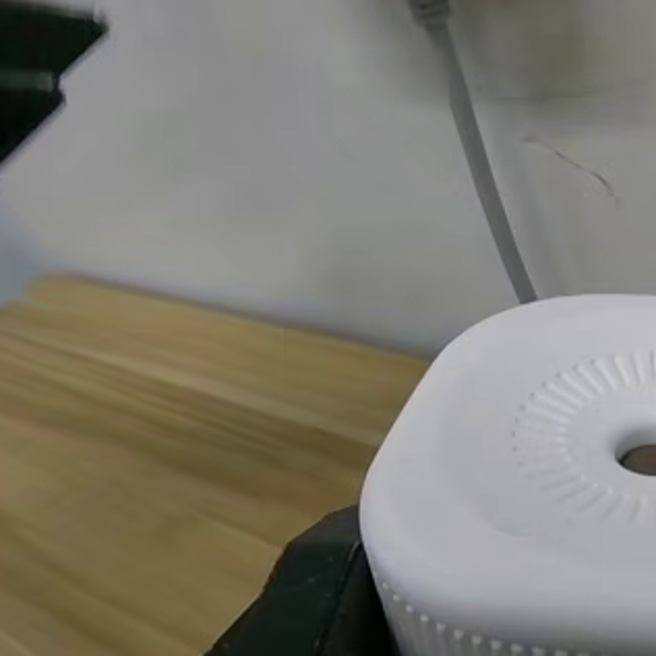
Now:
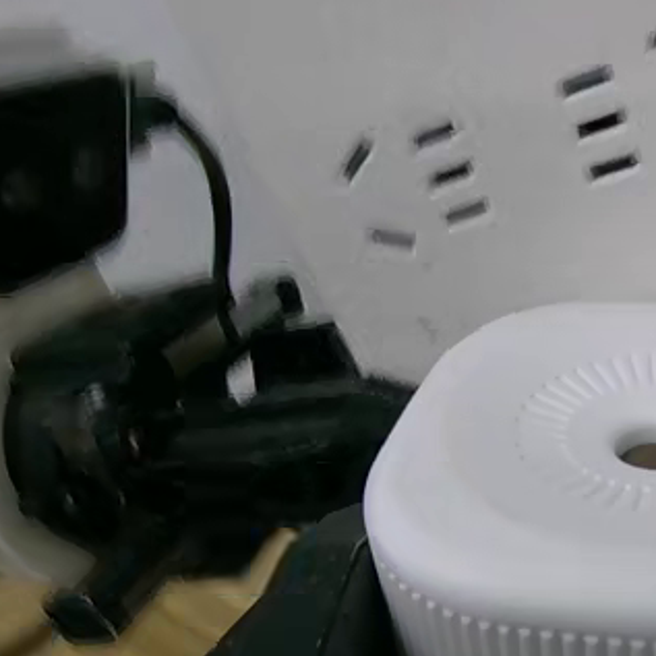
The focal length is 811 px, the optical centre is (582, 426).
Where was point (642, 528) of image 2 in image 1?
moved
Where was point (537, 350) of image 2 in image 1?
moved
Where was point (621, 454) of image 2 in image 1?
moved
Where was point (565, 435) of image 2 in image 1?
moved
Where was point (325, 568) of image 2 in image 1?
on the gripper
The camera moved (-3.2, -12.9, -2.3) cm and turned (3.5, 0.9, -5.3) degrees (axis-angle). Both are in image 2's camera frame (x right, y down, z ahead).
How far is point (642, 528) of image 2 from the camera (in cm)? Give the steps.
Match in image 1: it moved, so can't triangulate
Estimated depth: about 7.0 cm
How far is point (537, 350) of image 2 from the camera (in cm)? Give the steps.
Match in image 1: it moved, so can't triangulate
Estimated depth: about 9.9 cm
